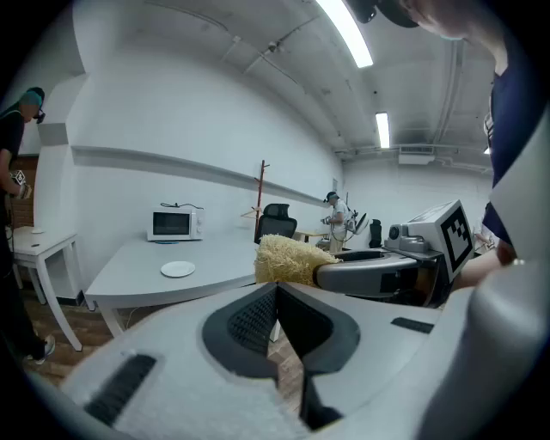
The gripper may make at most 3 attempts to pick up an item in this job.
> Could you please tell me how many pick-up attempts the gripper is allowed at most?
The gripper is allowed at most 3 attempts.
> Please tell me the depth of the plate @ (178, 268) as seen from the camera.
~0.5 m
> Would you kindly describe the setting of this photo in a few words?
An indoor room with white walls
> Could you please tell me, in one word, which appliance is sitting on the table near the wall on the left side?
Microwave
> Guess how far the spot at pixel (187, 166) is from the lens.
~1.2 m
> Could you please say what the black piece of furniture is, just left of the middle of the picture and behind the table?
It is a black office chair.
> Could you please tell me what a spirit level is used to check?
Whether a surface is level or plumb
